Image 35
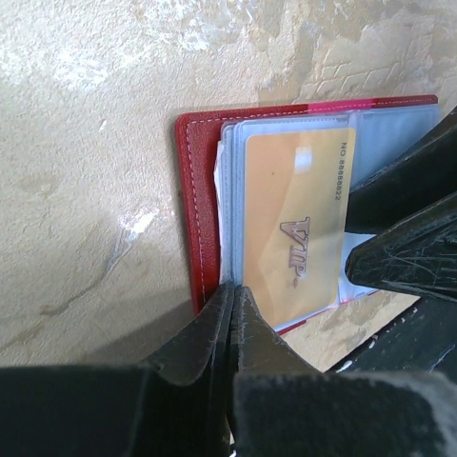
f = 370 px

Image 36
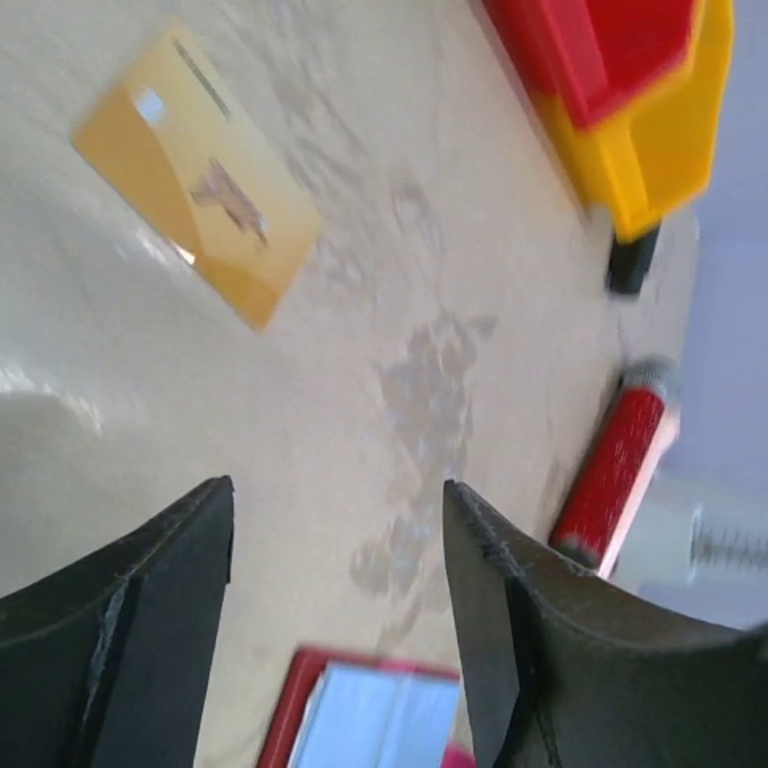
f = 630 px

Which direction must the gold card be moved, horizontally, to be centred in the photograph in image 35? Left.
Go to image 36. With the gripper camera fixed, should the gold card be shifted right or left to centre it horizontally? Right.
